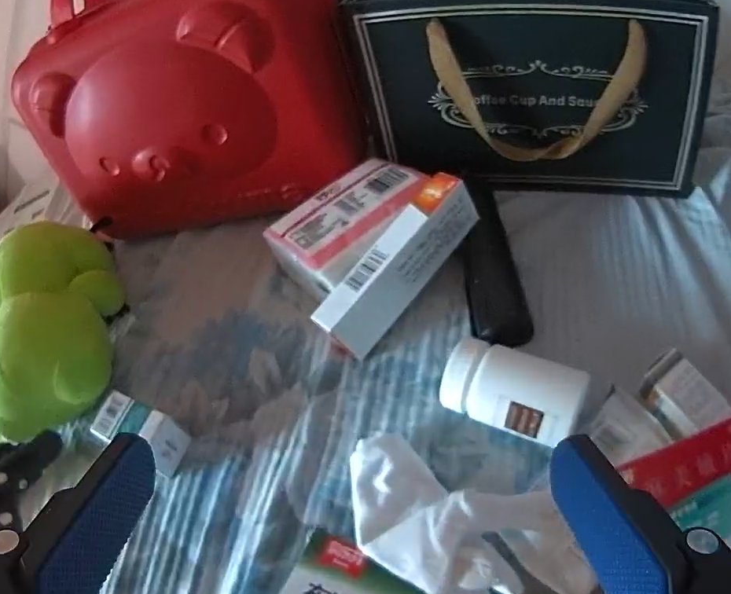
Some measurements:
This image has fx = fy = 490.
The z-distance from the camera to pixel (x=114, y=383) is 358 mm.
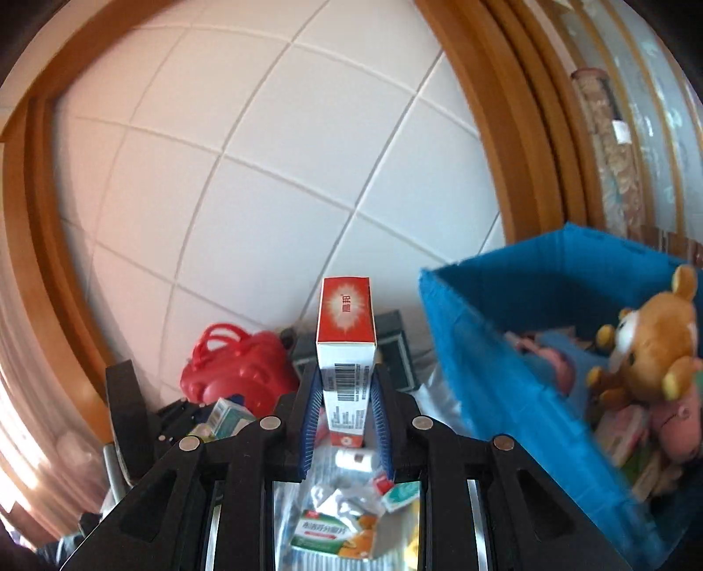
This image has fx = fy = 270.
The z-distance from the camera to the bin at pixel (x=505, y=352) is 219 mm.
